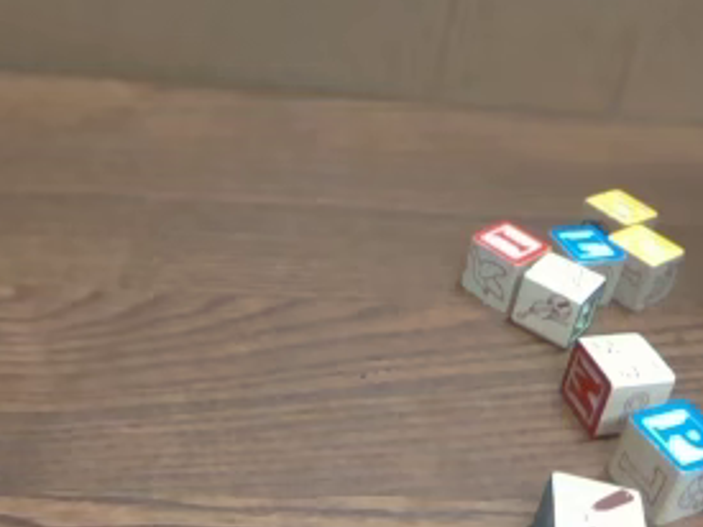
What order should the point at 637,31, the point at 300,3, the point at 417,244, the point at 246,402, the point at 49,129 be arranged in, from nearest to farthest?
the point at 246,402
the point at 417,244
the point at 49,129
the point at 300,3
the point at 637,31

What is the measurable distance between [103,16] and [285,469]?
1.272ft

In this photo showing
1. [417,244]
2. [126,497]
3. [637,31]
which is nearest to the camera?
[126,497]

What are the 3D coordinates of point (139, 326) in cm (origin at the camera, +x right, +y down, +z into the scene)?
(-9.5, 2.8, 37.2)

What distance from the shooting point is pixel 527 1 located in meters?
0.595

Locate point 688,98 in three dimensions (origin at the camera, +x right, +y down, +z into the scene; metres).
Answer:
(0.265, -0.130, 0.654)

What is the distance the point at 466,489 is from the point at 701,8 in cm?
45.5

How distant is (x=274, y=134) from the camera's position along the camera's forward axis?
551mm

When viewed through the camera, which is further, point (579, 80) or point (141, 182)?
point (579, 80)

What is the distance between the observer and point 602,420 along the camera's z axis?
35.1cm

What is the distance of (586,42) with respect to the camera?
61.7cm

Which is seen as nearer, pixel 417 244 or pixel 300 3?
pixel 417 244

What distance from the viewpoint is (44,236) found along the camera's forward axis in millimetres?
417

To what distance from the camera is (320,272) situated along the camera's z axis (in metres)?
0.426

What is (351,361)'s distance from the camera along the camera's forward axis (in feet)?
1.226

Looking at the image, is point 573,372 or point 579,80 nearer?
point 573,372

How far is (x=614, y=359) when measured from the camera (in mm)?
352

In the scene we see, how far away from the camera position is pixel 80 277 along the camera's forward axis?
39.3 cm

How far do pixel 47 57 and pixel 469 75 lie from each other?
31.2 centimetres

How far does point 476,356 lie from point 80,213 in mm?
220

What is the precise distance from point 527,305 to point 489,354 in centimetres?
3.3

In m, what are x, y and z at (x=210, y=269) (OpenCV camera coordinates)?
(-0.070, 0.003, 0.414)

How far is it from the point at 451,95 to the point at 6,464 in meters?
0.436
